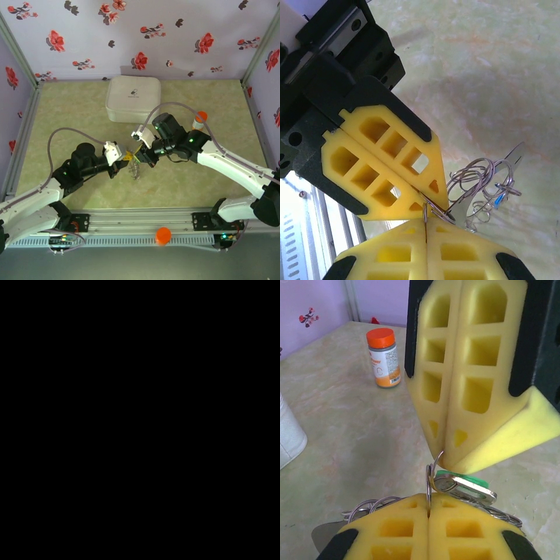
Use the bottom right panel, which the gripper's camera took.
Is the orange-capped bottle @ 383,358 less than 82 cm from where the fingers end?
yes

